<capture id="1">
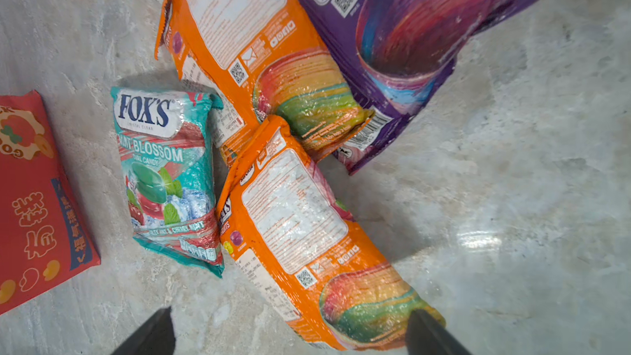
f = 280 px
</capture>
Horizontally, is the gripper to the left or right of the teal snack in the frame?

Right

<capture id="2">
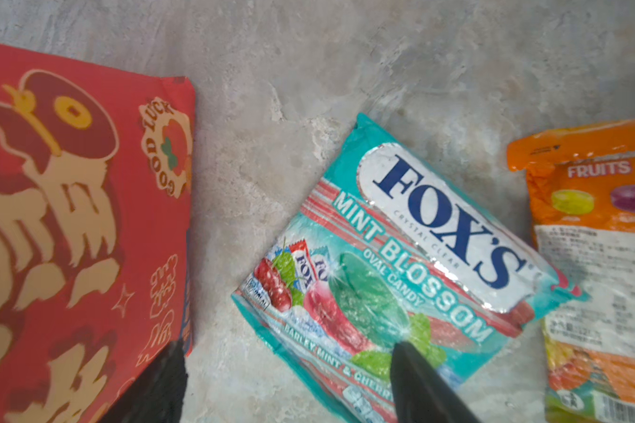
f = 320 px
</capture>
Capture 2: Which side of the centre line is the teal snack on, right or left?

Right

